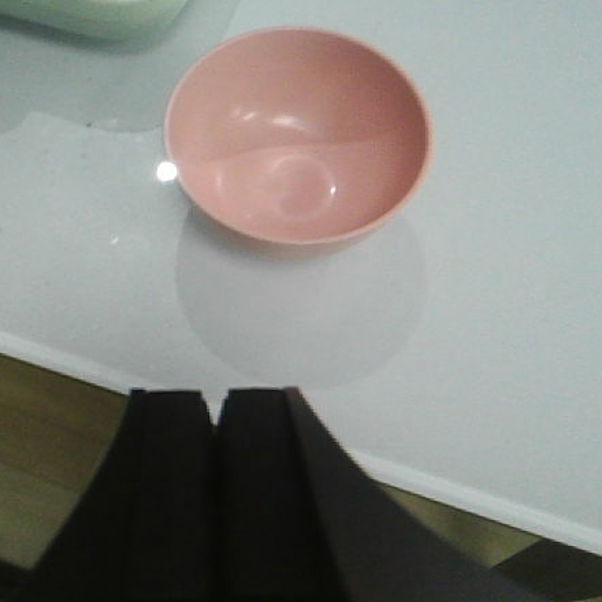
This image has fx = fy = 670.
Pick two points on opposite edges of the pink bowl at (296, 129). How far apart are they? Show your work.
Physical span ≈ 13.7 cm
Opposite edges: (164, 136), (428, 136)
Apparent span = 428 − 164 = 264 px
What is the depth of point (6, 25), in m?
0.450
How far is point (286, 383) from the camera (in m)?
0.342
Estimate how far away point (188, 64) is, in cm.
43.8
